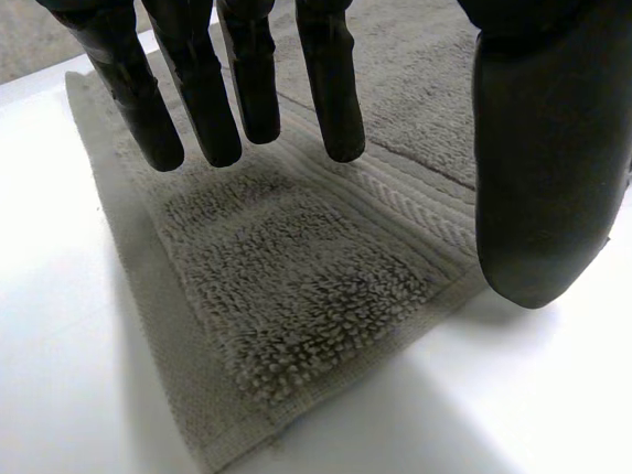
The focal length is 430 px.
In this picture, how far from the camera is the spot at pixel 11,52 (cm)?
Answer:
52.5 cm
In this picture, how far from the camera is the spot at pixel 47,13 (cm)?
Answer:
52.4 cm
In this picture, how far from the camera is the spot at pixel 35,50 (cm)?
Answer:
53.4 cm
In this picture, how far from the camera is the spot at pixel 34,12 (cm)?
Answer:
51.8 cm
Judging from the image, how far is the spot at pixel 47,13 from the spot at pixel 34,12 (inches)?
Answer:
0.5 in
